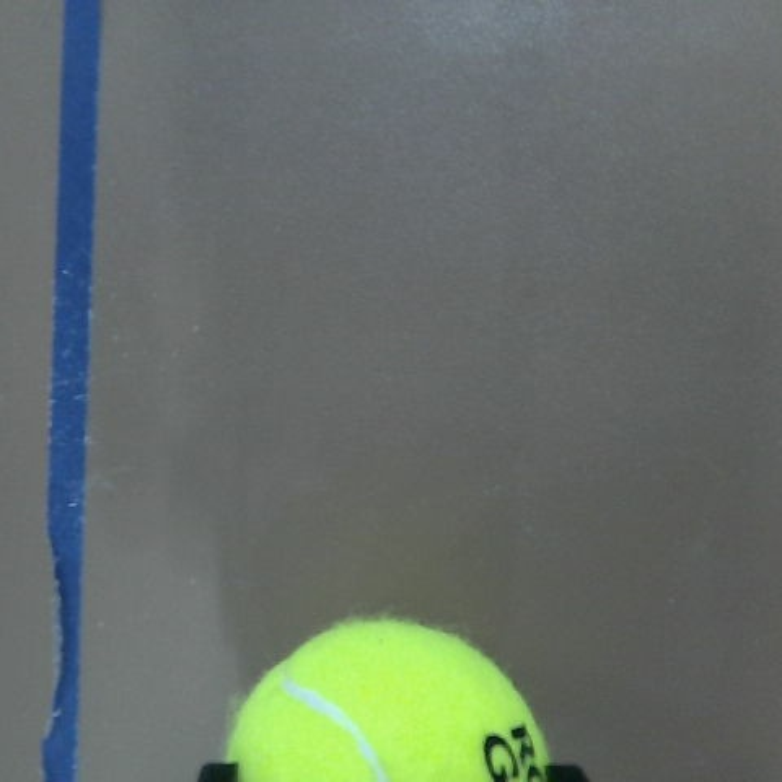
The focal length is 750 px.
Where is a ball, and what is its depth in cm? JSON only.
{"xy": [382, 699], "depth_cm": 14.1}
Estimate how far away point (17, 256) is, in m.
0.192
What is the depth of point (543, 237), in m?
0.178
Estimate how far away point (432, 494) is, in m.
0.184
